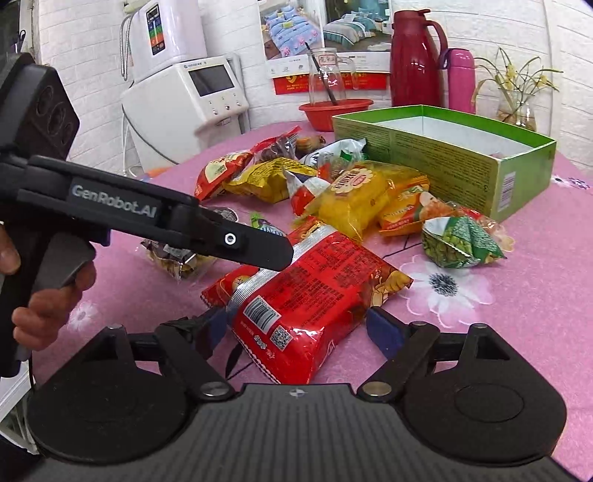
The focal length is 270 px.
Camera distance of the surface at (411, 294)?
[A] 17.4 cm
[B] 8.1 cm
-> [A]
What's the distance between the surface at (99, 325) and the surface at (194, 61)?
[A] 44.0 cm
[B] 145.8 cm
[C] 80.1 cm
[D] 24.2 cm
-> [C]
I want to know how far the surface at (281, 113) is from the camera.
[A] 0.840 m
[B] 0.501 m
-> [A]
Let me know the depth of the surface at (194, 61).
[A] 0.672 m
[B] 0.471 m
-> [A]
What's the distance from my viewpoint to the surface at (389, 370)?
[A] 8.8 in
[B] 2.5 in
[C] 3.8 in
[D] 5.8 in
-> [B]
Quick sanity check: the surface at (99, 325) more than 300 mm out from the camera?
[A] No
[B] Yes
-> [A]
